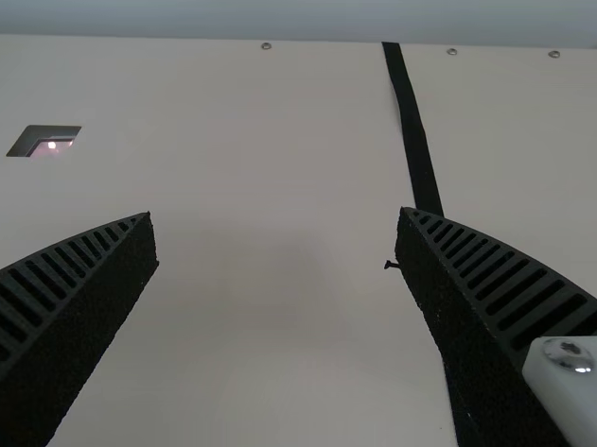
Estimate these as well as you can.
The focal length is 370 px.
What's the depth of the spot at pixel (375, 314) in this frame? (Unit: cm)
Roughly 28 cm from the viewpoint.
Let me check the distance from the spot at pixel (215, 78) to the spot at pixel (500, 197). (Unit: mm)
roughly 354 mm
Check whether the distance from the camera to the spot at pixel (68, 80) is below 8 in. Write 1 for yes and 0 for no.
0
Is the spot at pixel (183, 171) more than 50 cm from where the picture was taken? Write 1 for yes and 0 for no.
0
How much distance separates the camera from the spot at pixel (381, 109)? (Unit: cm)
It's about 43 cm away.
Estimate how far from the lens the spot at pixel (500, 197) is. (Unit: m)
It's 0.35 m away.
